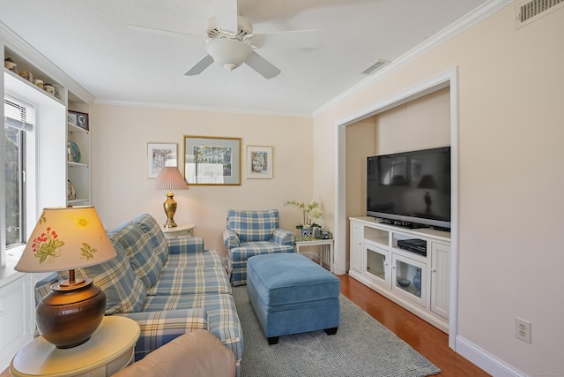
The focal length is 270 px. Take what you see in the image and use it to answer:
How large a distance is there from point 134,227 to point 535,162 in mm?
2856

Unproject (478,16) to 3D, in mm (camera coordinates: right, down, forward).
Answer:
(1371, -1196, 1886)

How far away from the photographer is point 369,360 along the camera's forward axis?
199cm

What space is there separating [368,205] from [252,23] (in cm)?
249

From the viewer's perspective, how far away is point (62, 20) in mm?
2002

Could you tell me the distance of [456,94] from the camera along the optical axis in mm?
2064

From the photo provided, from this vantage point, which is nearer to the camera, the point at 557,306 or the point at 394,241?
the point at 557,306

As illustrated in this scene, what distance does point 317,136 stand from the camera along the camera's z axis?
449 cm

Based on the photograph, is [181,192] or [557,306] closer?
[557,306]

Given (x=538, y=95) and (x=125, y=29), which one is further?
(x=125, y=29)

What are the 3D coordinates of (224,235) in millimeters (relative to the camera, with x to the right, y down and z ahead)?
(-810, 655, 3803)

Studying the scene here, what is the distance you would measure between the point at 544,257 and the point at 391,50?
1.94 meters

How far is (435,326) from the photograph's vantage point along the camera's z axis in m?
2.43

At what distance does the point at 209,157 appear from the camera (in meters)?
4.20

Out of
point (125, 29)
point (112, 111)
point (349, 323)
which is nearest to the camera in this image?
point (125, 29)

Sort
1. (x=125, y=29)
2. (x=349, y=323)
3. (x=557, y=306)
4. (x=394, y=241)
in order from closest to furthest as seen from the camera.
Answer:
(x=557, y=306), (x=125, y=29), (x=349, y=323), (x=394, y=241)

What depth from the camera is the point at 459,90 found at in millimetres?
2049

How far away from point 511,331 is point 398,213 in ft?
4.61

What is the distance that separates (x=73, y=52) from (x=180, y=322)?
8.61ft

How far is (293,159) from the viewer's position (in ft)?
15.0

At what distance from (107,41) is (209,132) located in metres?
1.98

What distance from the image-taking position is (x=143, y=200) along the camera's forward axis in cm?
397

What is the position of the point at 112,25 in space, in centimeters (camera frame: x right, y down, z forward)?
(-128, -123, 205)
